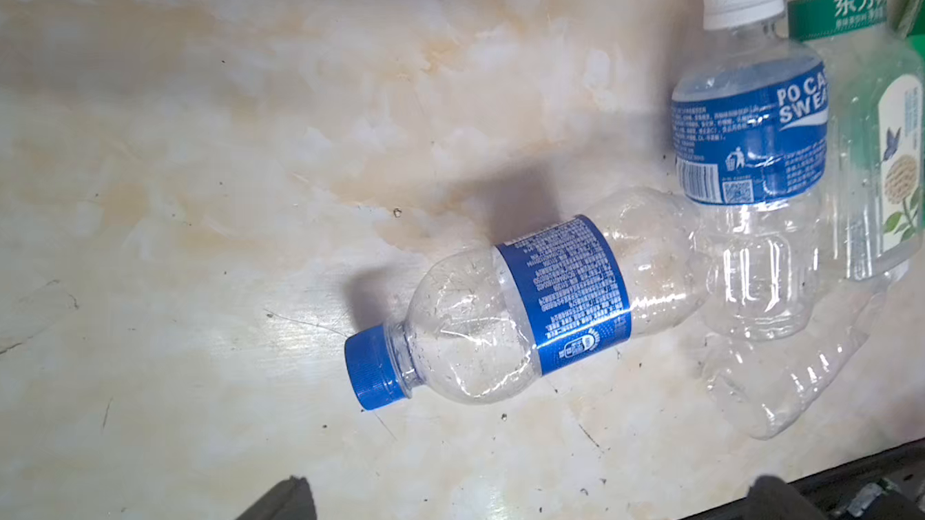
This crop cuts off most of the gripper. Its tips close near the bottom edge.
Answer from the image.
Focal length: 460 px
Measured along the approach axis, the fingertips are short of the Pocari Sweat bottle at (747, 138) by 12.6 centimetres.
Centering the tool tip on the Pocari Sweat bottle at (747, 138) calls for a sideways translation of 9.4 centimetres to the right.
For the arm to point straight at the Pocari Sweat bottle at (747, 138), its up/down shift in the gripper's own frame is 3.9 centimetres up.
